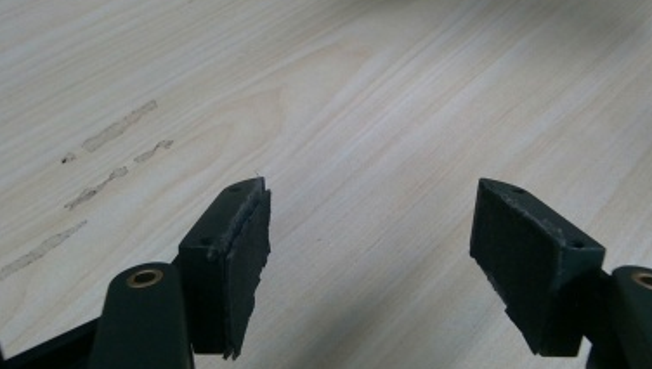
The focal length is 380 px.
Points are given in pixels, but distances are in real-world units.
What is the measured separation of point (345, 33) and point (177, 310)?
0.617 feet

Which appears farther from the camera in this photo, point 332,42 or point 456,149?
point 332,42

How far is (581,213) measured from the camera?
15.8 centimetres

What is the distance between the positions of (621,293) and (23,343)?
18.4 cm

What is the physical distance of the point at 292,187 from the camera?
0.551ft

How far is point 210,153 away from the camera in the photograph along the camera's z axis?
0.583 ft

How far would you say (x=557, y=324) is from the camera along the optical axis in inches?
2.85

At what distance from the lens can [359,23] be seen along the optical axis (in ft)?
0.707

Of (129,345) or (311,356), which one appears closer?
(129,345)

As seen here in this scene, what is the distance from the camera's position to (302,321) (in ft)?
0.466

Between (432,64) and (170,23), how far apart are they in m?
0.152

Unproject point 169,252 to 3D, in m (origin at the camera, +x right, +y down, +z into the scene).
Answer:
(-0.064, 0.028, 0.156)

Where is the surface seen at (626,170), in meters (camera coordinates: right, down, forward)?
(0.138, -0.006, 0.167)

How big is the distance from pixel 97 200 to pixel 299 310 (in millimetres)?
102

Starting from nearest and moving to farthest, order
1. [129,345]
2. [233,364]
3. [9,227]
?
[129,345]
[233,364]
[9,227]

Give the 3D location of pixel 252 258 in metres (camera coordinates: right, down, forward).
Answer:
(-0.017, 0.017, 0.087)

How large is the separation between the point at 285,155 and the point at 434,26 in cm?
11.8

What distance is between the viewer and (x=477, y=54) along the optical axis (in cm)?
20.2

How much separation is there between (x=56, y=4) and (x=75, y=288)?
0.183m

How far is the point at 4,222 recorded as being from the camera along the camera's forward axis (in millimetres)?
165

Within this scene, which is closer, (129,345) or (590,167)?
(129,345)

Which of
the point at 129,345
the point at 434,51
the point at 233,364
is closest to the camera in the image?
the point at 129,345

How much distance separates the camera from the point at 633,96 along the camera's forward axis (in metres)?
0.186
